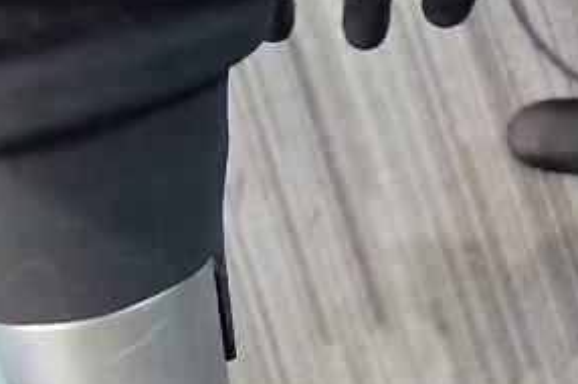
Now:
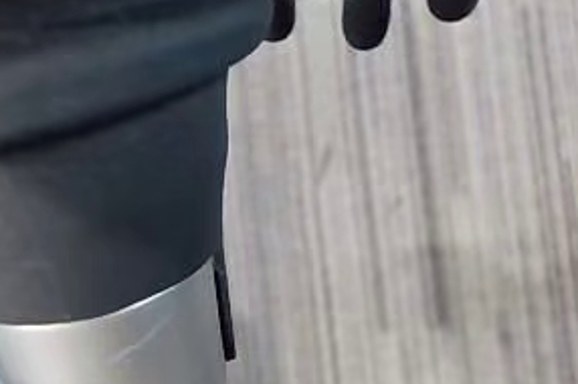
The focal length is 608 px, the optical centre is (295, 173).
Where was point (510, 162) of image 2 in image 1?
[413, 154]
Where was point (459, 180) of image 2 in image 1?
[370, 180]
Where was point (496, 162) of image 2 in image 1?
[400, 156]
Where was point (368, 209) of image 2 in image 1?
[290, 225]
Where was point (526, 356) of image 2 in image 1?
[464, 340]
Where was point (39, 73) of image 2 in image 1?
on the gripper
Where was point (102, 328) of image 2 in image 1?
on the gripper
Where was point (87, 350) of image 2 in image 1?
on the gripper
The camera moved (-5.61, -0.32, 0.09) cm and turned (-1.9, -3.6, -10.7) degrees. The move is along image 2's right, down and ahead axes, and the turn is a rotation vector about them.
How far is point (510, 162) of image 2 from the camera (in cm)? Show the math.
In image 1: (413, 154)
Lens distortion: small
With the camera's turn undone = (413, 154) rotated by (1.9, 3.6, 10.7) degrees = (457, 160)
Disparity in x = 457 - 510 = -53 px
Pixels from centre = 457 - 295 = 162 px
Depth = (focal length * move right - pixels from centre * move ahead) / disparity = (608 * (-5.61) - 162 * 0.09) / (-53) = (-3410.88 - 14.58) / (-53) = -3425.46 / (-53) = 64.6 cm
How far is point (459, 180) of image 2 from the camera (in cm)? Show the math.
In image 1: (370, 180)
Lens distortion: small
With the camera's turn undone = (370, 180) rotated by (1.9, 3.6, 10.7) degrees = (408, 177)
Disparity in x = 408 - 459 = -51 px
Pixels from centre = 408 - 295 = 113 px
Depth = (focal length * move right - pixels from centre * move ahead) / disparity = (608 * (-5.61) - 113 * 0.09) / (-51) = (-3410.88 - 10.17) / (-51) = -3421.05 / (-51) = 67.1 cm
